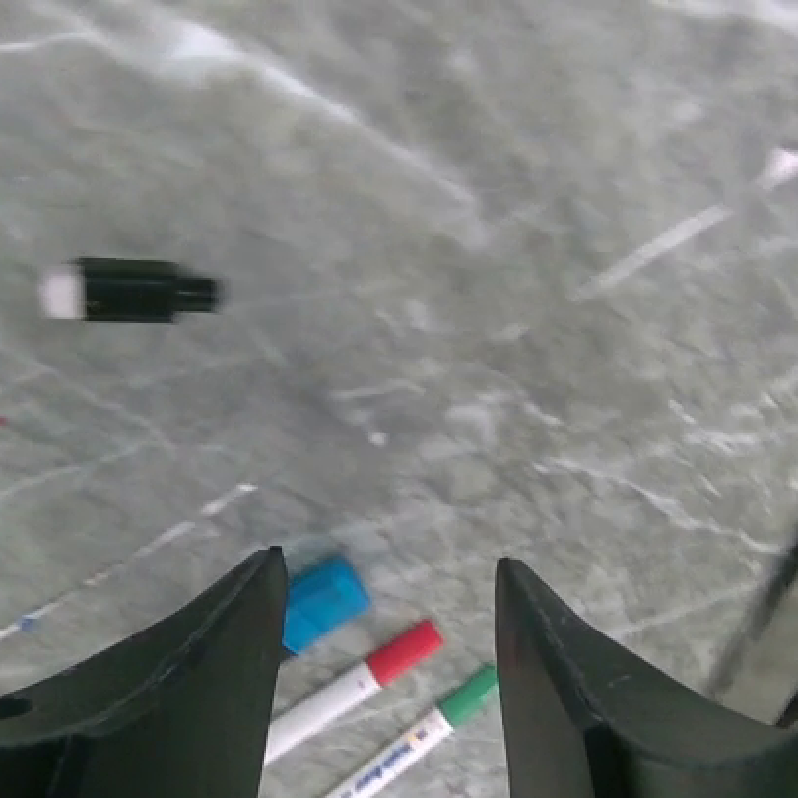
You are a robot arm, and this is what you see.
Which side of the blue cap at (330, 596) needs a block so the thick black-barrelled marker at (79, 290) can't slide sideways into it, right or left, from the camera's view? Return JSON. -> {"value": "left"}
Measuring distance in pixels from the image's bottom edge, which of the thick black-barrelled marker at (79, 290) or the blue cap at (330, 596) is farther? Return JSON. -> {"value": "the thick black-barrelled marker"}
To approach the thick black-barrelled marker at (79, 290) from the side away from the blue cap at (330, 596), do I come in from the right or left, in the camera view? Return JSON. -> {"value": "left"}
